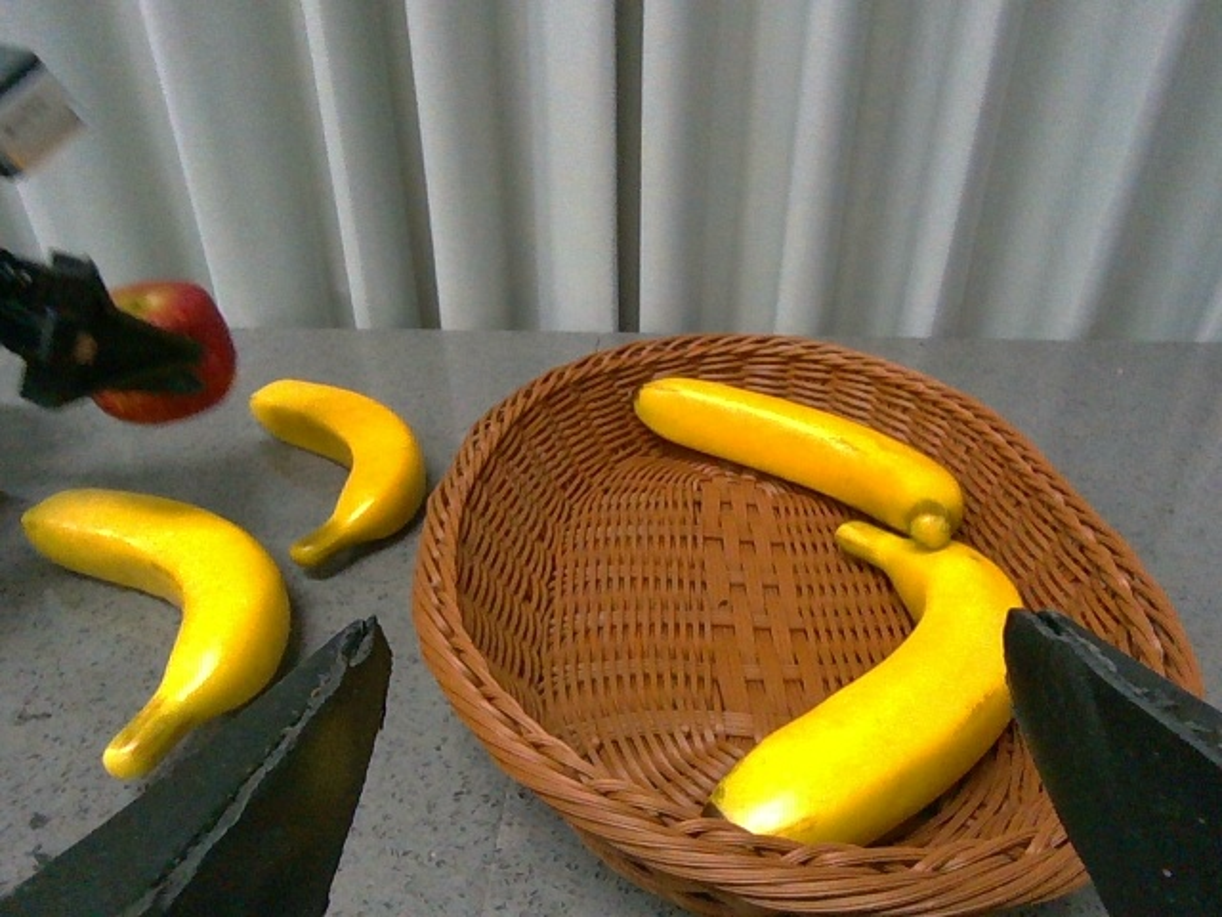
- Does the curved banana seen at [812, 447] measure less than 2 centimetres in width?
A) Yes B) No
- B) No
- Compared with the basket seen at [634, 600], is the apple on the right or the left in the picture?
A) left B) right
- A) left
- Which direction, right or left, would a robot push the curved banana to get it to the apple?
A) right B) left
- B) left
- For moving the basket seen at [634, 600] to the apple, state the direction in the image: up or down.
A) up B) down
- A) up
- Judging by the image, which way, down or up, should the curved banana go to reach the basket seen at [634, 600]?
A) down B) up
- A) down
